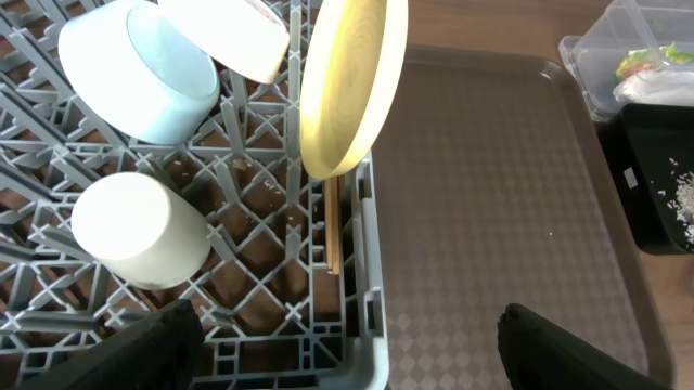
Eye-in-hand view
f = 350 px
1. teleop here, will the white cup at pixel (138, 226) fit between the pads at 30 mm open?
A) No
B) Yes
A
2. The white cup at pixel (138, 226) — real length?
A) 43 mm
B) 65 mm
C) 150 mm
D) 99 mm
D
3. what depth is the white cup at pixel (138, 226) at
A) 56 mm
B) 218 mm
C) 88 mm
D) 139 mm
B
